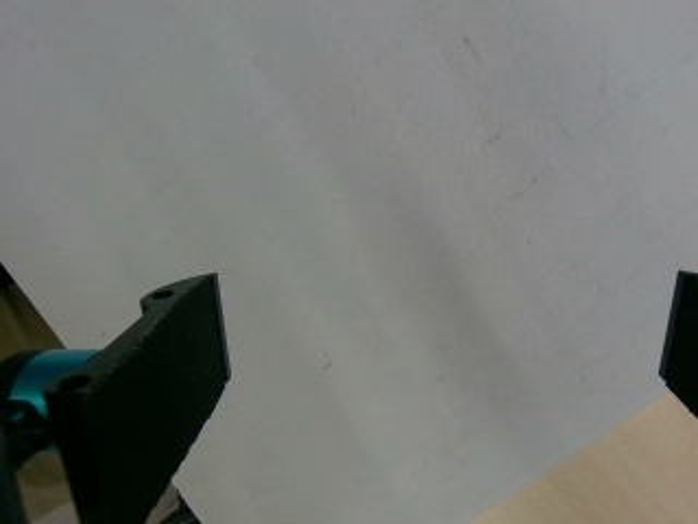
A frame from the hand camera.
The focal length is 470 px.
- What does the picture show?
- An open black gripper over a bare, scuffed, pale grey surface, with a light wood-coloured area in one corner.
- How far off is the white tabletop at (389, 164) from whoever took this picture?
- 210 millimetres
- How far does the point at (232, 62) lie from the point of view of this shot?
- 215 millimetres
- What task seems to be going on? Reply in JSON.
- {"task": "unclear", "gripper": "open", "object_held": null}
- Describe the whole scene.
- Two black gripper fingers are spread apart over a plain, pale grey-white surface with a few small scuff marks. Nothing is between them. A light wood-coloured area shows at the lower right, and a teal metallic part is visible by the left finger.
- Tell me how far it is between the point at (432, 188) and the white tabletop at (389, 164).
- 22 millimetres
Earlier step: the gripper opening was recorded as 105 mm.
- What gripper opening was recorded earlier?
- 105 mm
